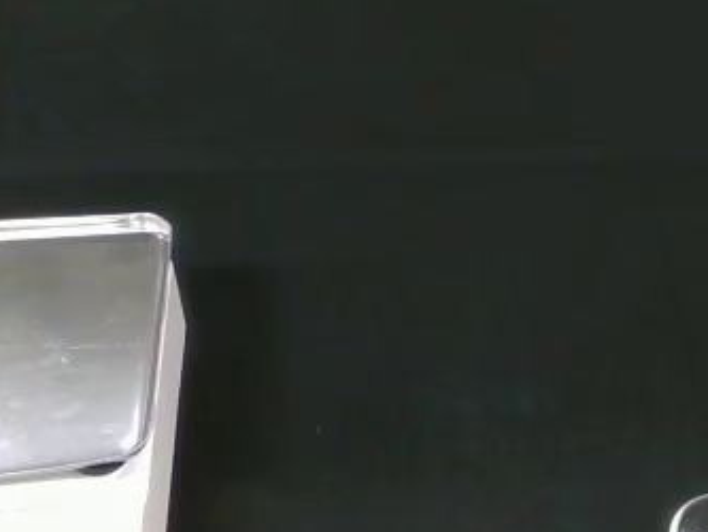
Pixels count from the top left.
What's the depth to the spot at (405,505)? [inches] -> Around 23.9 in.
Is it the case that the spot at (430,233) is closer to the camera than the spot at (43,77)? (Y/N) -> Y
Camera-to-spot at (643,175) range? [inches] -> About 30.8 in from the camera.
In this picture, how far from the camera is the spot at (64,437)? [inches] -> Estimated at 21.9 in.
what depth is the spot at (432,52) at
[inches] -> 35.0 in.
